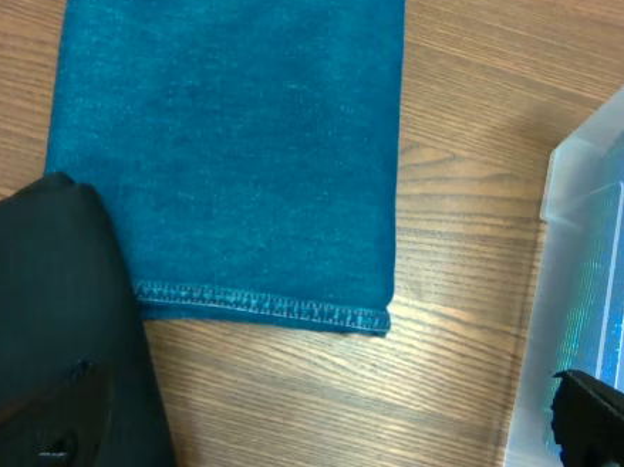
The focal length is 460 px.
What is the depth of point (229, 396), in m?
0.297
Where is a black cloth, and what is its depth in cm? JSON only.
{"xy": [7, 301], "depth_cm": 23.2}
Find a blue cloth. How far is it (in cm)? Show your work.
Location: (229, 94)
Endpoints: (50, 137), (396, 151)
Span in the image = √((396 − 50)² + (151 − 137)²) = 346 px
Physical span ≈ 21.9 cm
Distance = focal length × physical span ÷ span in the image = 460 × 21.9 ÷ 346 = 29.1 cm
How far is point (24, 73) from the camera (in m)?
0.334
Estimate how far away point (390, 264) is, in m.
0.295
